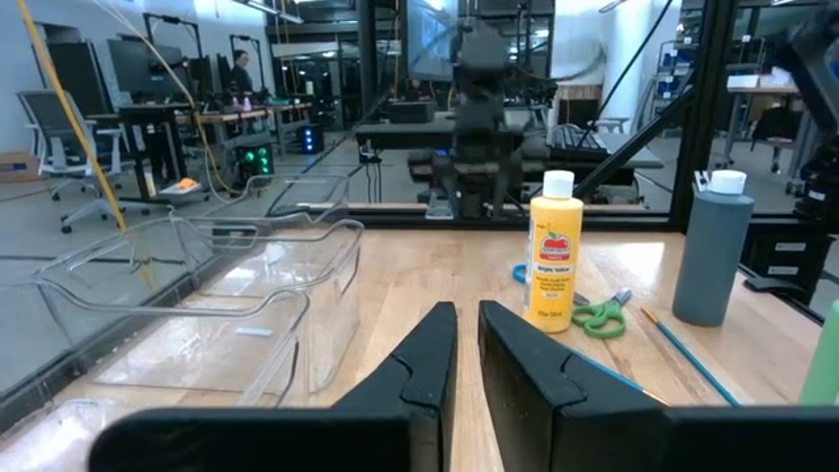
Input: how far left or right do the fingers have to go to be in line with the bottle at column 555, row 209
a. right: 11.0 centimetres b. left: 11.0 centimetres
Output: a. right: 11.0 centimetres
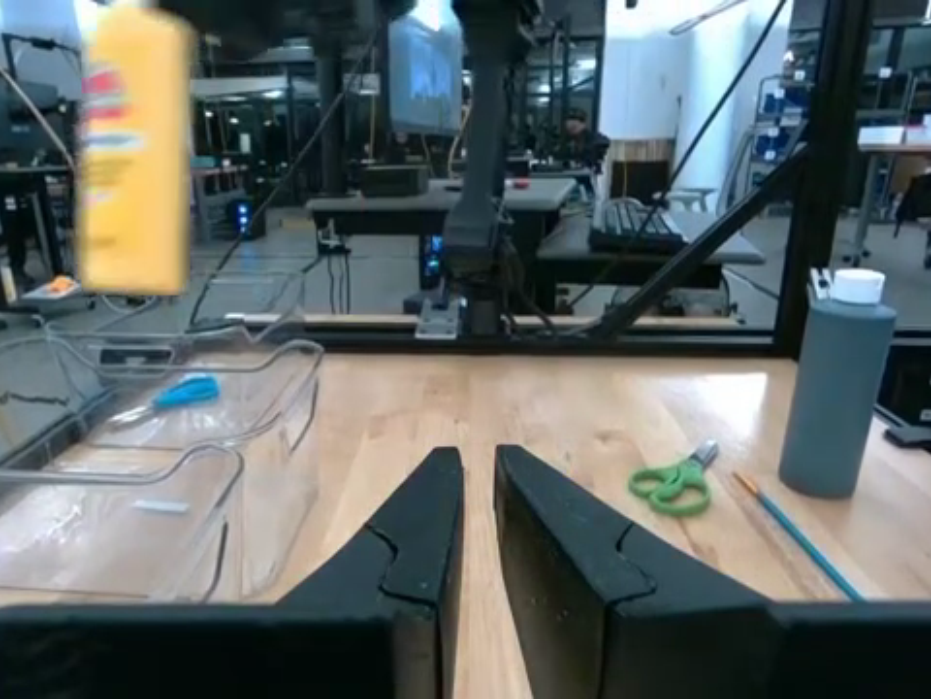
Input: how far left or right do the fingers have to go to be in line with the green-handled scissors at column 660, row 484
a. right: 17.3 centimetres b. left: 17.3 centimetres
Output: a. right: 17.3 centimetres
